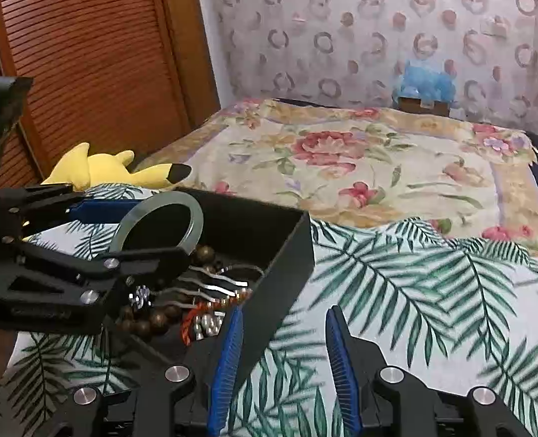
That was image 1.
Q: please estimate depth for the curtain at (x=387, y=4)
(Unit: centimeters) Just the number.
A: 141.9
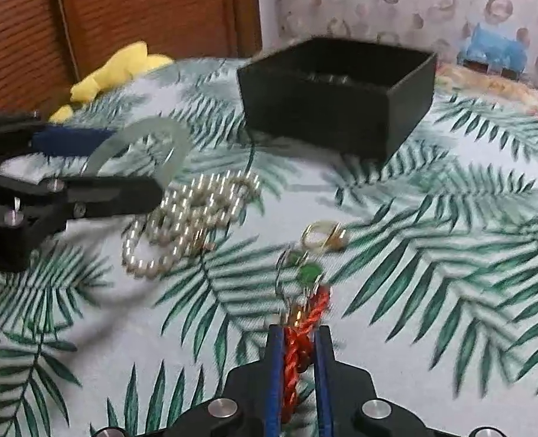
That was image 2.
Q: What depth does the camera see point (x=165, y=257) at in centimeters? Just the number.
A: 19.8
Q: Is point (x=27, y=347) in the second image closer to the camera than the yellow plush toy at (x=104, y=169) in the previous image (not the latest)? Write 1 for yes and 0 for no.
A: 1
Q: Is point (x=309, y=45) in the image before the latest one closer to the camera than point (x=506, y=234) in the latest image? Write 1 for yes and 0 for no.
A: 0
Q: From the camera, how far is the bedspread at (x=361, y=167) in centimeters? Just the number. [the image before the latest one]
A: 90.1
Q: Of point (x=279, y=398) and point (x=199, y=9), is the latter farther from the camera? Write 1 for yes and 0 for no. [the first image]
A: 1
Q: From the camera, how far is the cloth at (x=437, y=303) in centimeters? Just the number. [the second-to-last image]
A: 18.9
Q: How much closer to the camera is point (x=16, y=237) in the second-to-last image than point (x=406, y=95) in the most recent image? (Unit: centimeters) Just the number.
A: 11.6
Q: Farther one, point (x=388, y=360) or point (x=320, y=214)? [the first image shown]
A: point (x=320, y=214)
